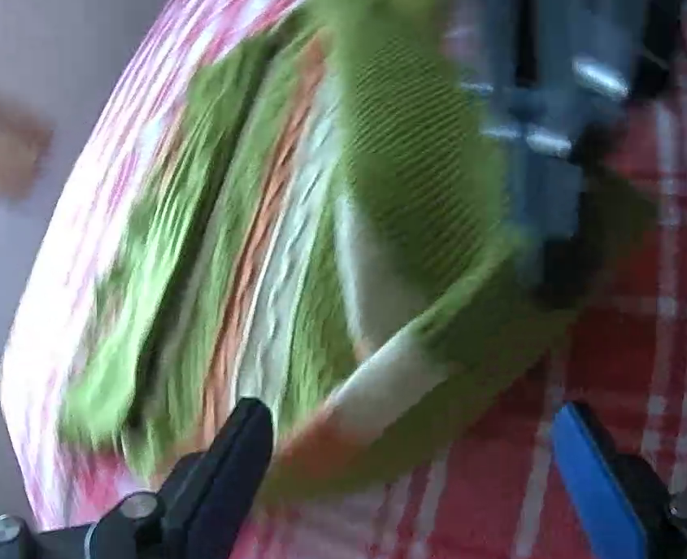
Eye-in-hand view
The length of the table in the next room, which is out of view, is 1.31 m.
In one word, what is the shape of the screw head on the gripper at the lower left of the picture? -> Round
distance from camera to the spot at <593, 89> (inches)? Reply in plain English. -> The range from the camera to the spot at <593, 89> is 3.2 in.
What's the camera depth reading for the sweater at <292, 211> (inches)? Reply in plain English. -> Seen from the camera, the sweater at <292, 211> lies at a depth of 11.0 in.
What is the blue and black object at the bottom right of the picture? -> A gripper finger
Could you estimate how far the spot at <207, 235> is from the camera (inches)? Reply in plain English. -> The distance from the camera to the spot at <207, 235> is 13.6 in.
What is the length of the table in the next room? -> The table in the next room is 1.31 m long.
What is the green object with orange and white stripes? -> A knitted garment
